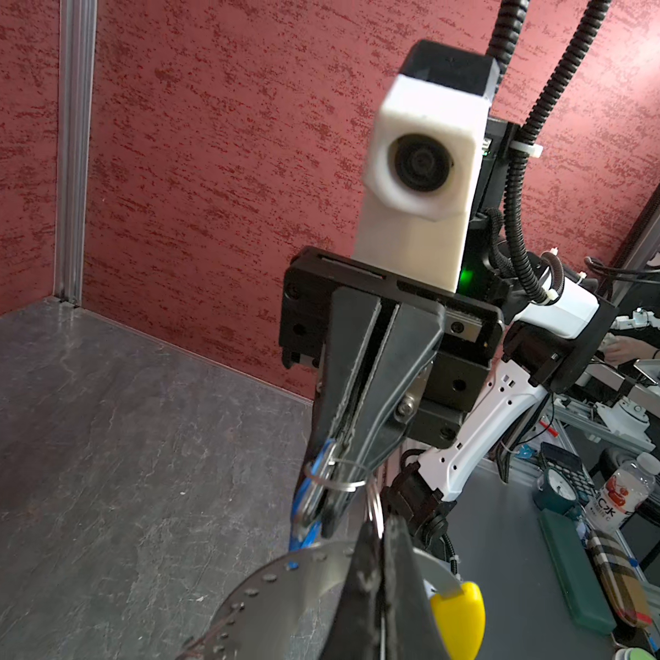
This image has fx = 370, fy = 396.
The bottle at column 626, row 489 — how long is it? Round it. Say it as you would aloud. seven inches
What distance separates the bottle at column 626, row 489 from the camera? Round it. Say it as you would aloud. twenty-nine inches
